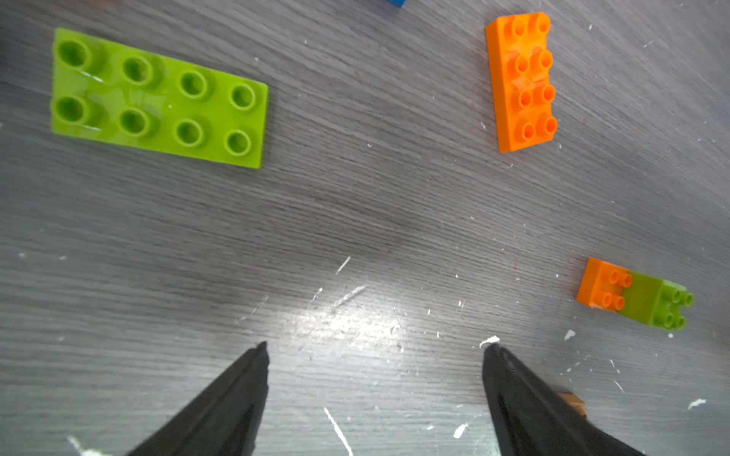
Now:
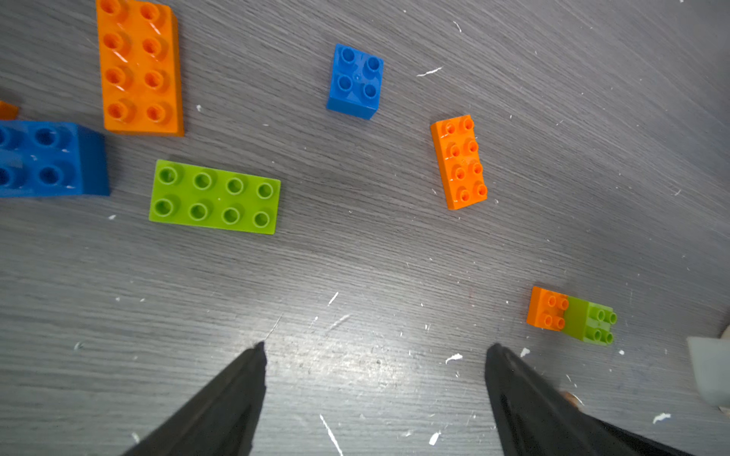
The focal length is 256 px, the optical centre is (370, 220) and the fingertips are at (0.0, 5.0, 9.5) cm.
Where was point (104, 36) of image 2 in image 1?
out of view
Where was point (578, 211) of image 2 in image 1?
[651, 166]
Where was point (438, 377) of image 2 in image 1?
[469, 363]
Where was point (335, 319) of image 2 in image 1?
[345, 292]
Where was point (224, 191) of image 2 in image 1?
[176, 92]
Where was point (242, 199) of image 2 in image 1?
[205, 108]
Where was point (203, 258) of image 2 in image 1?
[154, 201]
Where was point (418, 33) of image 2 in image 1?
out of view
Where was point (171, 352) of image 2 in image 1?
[115, 331]
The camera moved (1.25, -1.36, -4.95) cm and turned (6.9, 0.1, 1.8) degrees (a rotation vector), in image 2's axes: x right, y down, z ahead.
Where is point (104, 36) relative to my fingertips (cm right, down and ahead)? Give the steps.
In image 1: out of view, so can't triangulate
Depth by eye ≈ 12.5 cm
Right of the camera ≈ -13.1 cm
Down from the camera ≈ -8.5 cm
From the fingertips = (right, down, depth) - fingertips = (-13.1, -8.5, 12.5) - (0.0, 5.0, 9.5) = (-13.1, -13.5, 3.0) cm
Would the fingertips close on that exact spot? no
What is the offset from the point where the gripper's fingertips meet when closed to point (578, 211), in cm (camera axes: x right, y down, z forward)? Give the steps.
In image 1: (651, 166)
Lens distortion: small
With the camera's turn undone = (651, 166) rotated by (-6.9, -0.1, -1.8) degrees = (643, 189)
Parallax in x = 643 - 578 = 65 px
Pixels from centre = 643 - 370 = 273 px
Depth = (focal length · move right - pixels from centre · move ahead) / parallax = (256 · 1.25 - 273 · (-4.95)) / 65 = (320 - (-1351.35)) / 65 = 1671.35 / 65 = 25.7 cm
Right of the camera = (x - centre x) · depth / focal length = (578 - 370) · 25.7 / 256 = 20.9 cm
Down from the camera = (y - centre y) · depth / focal length = (211 - 220) · 25.7 / 256 = -0.9 cm
From the fingertips = (right, down, depth) - fingertips = (20.9, -0.9, 25.7) - (0.0, 5.0, 9.5) = (20.9, -5.9, 16.2) cm
Would the fingertips close on that exact spot? no
